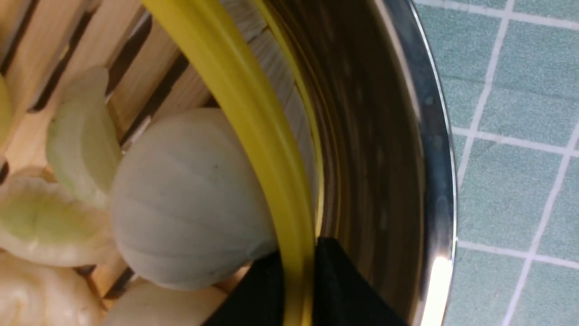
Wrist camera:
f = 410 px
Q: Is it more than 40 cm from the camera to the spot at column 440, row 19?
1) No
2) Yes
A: 1)
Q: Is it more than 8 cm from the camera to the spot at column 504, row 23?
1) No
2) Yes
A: 2)
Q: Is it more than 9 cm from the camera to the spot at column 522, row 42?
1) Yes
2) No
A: 1)
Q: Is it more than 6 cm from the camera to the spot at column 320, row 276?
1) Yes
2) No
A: 1)
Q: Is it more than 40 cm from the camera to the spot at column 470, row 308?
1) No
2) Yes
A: 1)
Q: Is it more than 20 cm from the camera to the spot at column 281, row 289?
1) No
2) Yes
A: 1)
